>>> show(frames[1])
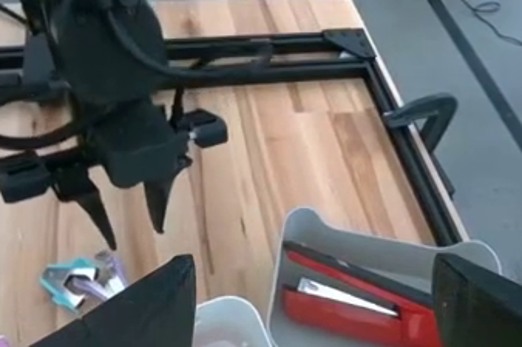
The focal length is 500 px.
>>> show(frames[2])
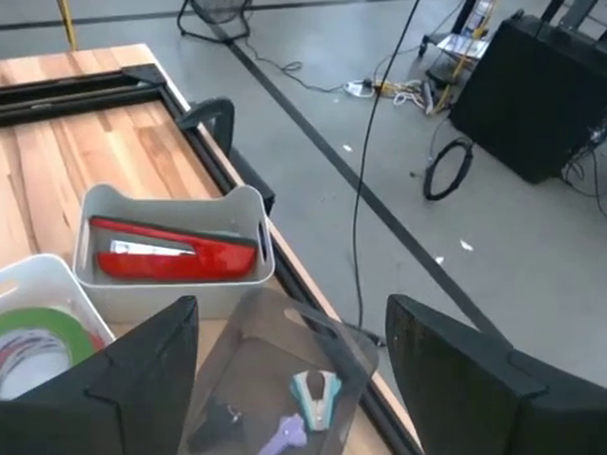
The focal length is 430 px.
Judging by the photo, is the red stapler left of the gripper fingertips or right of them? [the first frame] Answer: right
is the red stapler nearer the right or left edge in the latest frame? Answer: left
